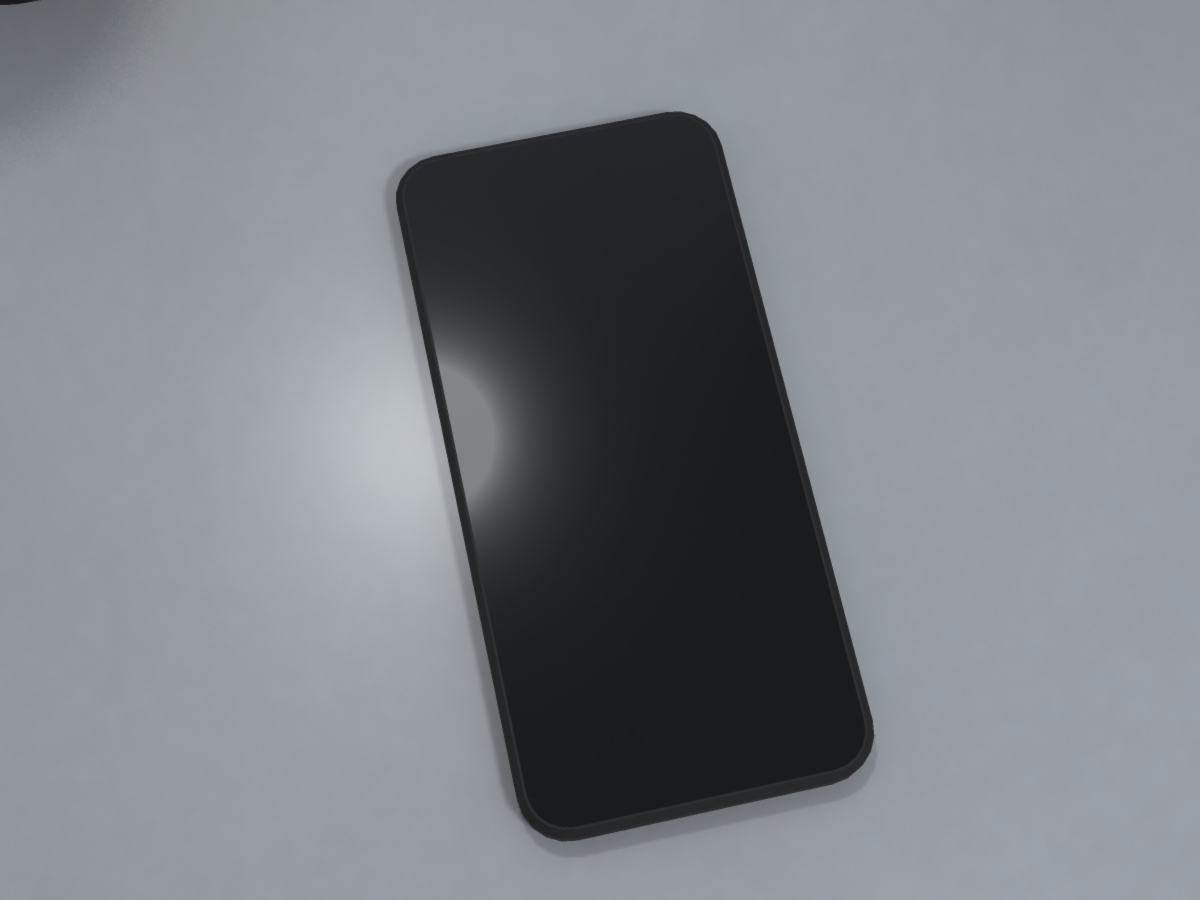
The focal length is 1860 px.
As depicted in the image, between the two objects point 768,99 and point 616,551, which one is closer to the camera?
point 616,551

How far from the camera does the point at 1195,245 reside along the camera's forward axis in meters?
0.400

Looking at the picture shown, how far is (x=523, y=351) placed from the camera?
1.252ft

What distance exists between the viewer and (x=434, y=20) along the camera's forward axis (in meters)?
0.414

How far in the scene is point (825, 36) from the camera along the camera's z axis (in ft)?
1.358

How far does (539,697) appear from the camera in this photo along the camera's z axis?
1.182 feet

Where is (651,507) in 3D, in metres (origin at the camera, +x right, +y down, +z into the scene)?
(0.010, 0.011, 0.372)

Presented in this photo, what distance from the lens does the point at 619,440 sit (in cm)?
37.6

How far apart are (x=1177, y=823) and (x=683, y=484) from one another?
117mm

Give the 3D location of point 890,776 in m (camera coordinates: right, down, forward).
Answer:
(0.057, 0.064, 0.365)

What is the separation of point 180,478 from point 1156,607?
0.656ft

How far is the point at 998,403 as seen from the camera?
38.9 centimetres

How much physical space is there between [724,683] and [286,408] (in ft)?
0.351

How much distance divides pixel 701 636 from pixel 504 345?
2.84 inches

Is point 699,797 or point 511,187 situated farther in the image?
point 511,187

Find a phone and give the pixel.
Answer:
(629,479)

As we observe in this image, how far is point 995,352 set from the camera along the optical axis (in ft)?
1.287

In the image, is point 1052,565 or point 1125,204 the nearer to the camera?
point 1052,565
